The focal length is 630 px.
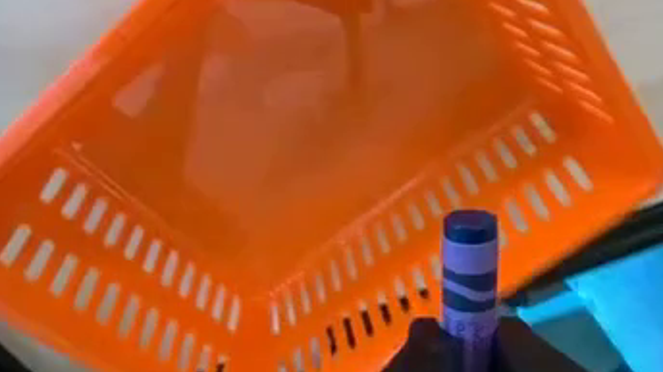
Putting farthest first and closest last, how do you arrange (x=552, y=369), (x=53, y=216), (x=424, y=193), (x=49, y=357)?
(x=49, y=357)
(x=424, y=193)
(x=53, y=216)
(x=552, y=369)

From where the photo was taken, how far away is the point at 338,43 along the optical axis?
0.191m

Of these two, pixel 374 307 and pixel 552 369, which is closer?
pixel 552 369

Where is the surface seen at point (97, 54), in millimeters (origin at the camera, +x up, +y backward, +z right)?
(26, -134, -46)

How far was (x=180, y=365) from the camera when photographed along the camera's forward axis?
200 mm

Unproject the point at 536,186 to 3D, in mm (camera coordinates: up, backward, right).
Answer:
(0, -190, 64)

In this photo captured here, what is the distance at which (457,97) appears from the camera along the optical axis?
201 mm

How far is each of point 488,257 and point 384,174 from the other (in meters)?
0.127

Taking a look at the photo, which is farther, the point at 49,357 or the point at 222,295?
the point at 49,357

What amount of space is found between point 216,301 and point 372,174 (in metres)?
0.072

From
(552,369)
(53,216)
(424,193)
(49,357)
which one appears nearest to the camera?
(552,369)

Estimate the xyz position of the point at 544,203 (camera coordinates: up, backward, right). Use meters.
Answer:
(-0.005, -0.185, 0.065)

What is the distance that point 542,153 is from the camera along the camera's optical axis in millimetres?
195

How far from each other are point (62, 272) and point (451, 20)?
0.439 ft

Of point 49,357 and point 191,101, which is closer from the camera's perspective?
point 191,101

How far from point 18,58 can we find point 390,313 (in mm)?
132

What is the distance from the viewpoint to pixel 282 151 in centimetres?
20.9

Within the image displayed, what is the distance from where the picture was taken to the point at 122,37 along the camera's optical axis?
13.3cm

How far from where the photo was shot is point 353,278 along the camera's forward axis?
22.0cm

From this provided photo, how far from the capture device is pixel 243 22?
0.187 metres

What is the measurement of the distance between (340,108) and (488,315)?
12.1cm

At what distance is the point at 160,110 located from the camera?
199 mm

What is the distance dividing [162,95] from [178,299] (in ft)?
0.220
